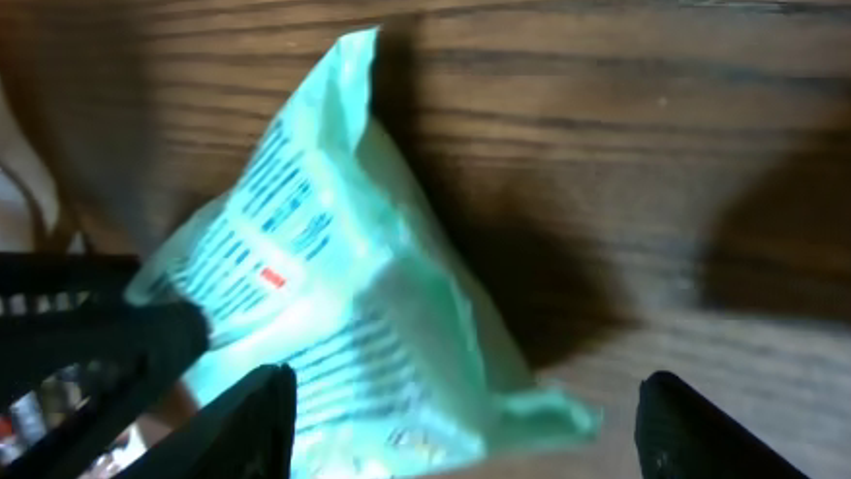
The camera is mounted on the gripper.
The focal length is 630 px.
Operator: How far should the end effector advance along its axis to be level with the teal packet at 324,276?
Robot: around 0.032 metres
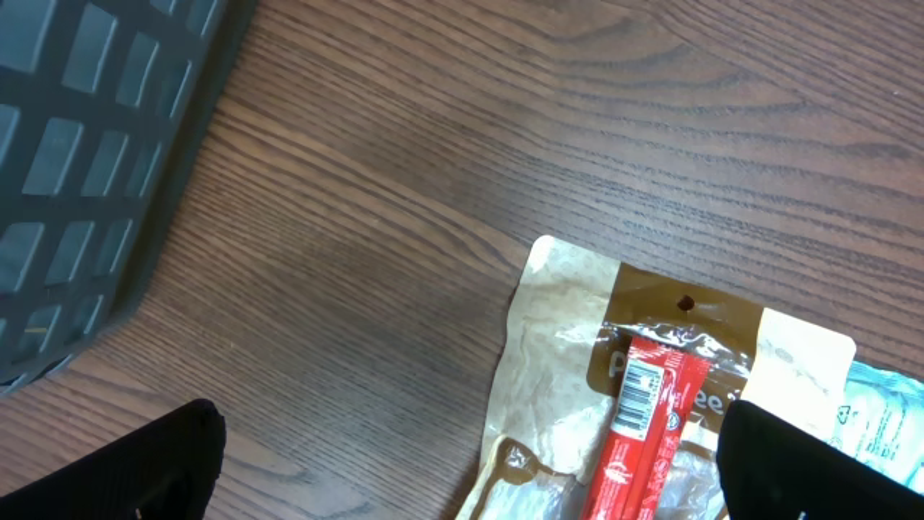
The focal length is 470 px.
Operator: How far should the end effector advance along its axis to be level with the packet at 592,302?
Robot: around 0.133 metres
